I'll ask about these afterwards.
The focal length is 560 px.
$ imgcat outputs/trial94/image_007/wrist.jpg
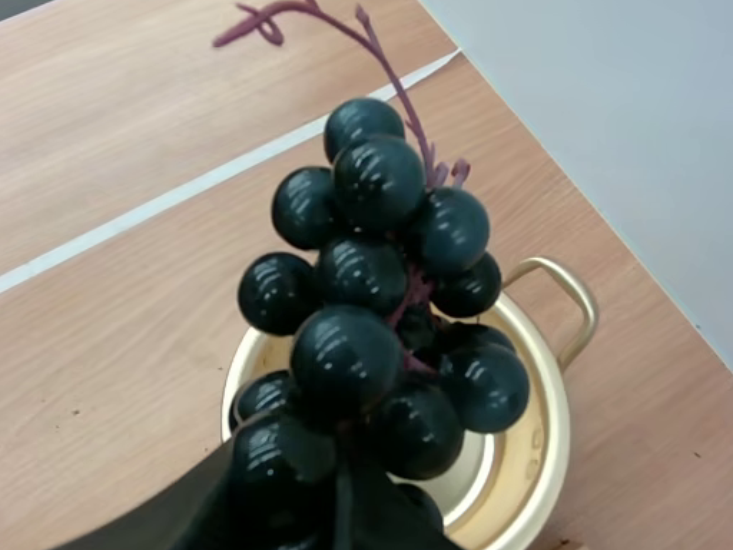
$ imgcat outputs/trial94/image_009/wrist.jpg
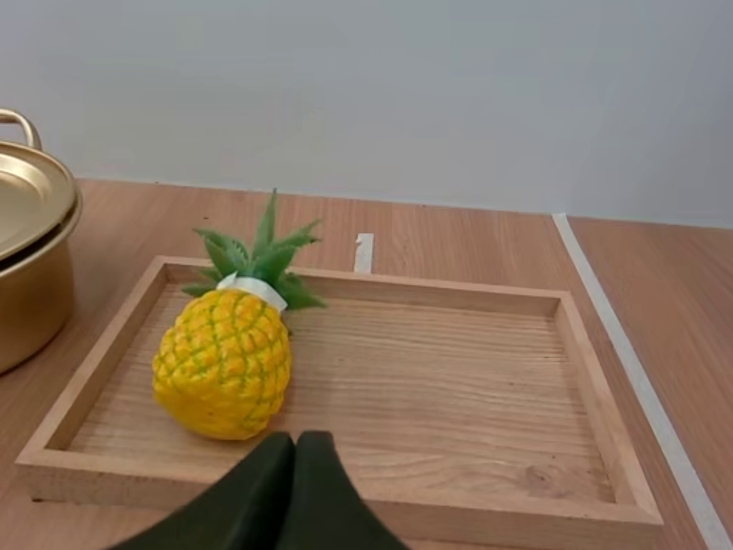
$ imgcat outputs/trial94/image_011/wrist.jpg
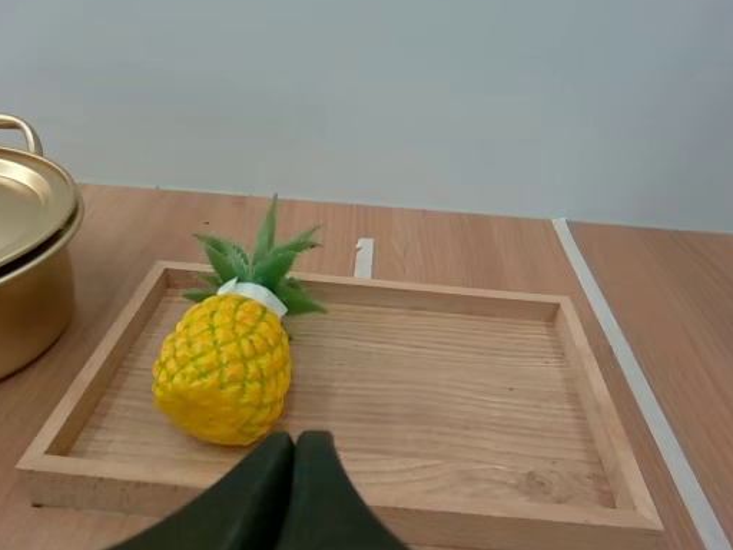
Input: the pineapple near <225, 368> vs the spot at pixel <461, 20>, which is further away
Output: The spot at pixel <461, 20>.
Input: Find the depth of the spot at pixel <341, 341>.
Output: ~32.0 centimetres.
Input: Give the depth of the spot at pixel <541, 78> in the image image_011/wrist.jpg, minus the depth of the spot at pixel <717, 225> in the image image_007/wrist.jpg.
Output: 12.1 centimetres.
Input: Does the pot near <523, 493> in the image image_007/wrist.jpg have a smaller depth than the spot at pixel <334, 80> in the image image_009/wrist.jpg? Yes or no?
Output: Yes.
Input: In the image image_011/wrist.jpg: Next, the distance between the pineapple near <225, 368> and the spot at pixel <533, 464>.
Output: ~14.8 centimetres.
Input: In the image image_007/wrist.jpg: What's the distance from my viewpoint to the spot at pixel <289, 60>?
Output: ~44.1 centimetres.
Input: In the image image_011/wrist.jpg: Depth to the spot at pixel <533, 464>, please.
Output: ~25.5 centimetres.
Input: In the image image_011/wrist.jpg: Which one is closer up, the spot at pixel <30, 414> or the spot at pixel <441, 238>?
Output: The spot at pixel <30, 414>.
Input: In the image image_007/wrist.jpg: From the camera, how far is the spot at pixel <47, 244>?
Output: ~37.4 centimetres.
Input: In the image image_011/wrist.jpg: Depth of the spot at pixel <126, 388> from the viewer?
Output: ~27.9 centimetres.
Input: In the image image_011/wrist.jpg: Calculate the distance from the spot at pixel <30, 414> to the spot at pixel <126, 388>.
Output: ~4.8 centimetres.
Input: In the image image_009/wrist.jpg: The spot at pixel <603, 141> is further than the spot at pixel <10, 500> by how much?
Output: ~22.2 centimetres.
